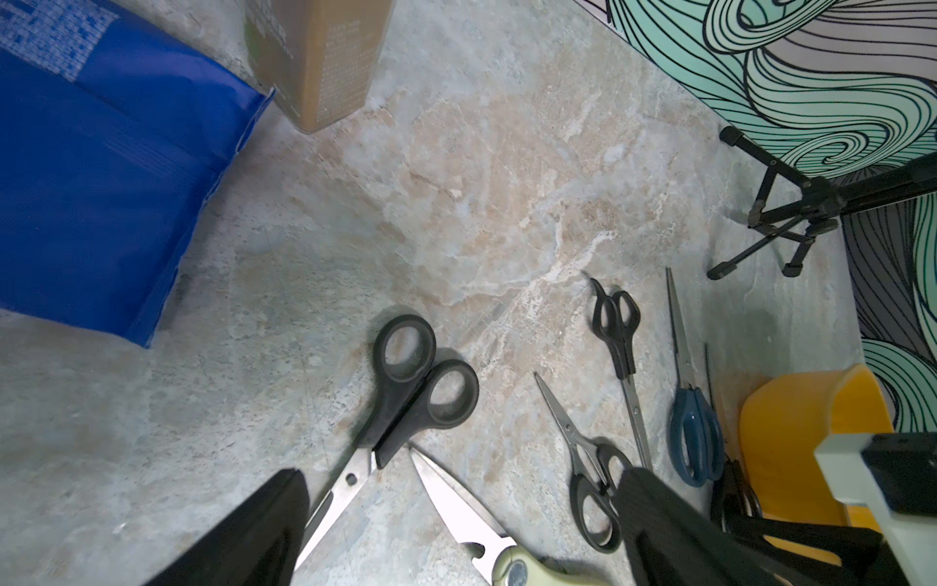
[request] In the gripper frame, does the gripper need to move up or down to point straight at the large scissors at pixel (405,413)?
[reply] Down.
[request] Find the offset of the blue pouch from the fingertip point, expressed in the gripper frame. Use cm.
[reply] Left by 12.0 centimeters, then up by 8.9 centimeters, then forward by 7.1 centimeters.
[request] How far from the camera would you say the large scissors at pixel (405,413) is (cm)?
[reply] About 16.4 centimeters.
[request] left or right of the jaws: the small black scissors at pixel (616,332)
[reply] Right.
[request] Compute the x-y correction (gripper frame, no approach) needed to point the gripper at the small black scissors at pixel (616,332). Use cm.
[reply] Right by 11.5 centimeters, then down by 4.4 centimeters.
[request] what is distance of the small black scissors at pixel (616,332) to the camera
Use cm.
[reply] About 24.4 centimeters.
